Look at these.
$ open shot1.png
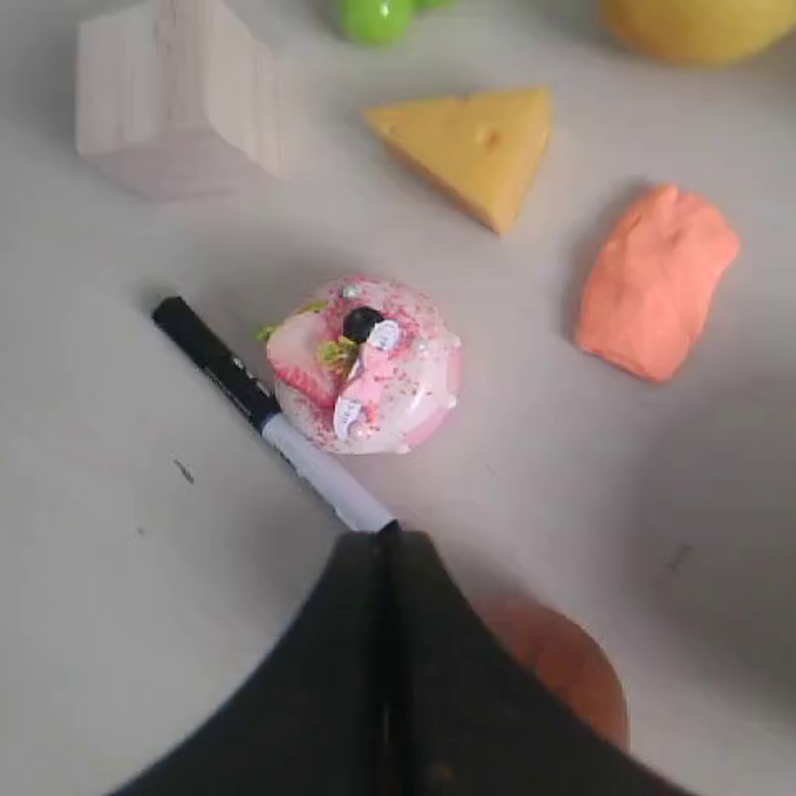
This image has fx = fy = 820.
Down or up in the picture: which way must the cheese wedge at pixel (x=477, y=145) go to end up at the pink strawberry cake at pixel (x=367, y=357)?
down

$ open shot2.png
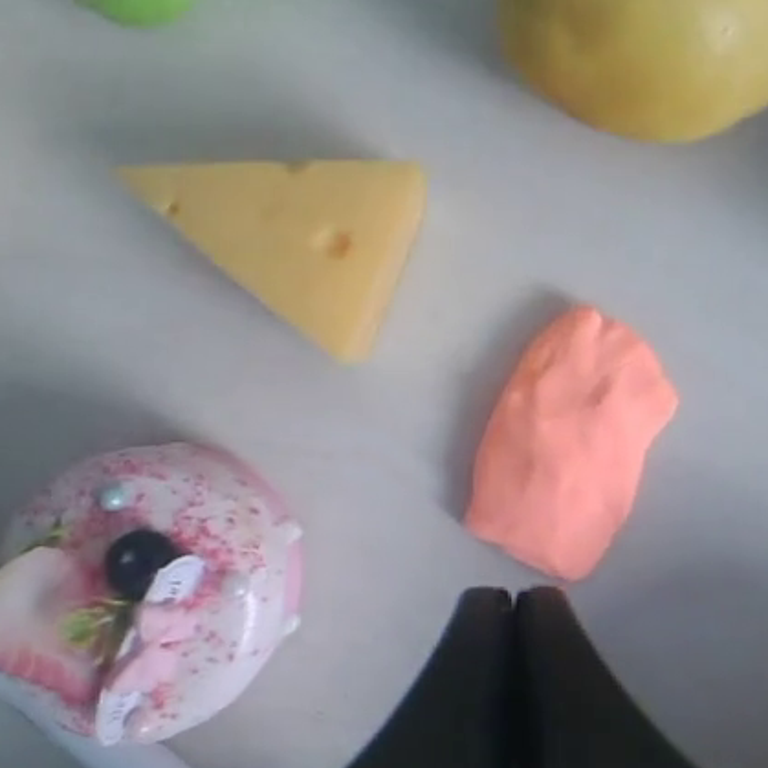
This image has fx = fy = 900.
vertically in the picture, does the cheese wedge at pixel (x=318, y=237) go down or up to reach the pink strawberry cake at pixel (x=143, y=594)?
down

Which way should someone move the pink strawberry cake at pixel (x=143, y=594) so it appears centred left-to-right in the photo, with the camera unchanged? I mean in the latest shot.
right

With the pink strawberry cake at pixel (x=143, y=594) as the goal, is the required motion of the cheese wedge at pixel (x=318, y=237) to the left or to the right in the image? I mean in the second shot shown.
left

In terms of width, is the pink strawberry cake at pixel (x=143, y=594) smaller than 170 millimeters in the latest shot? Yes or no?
yes

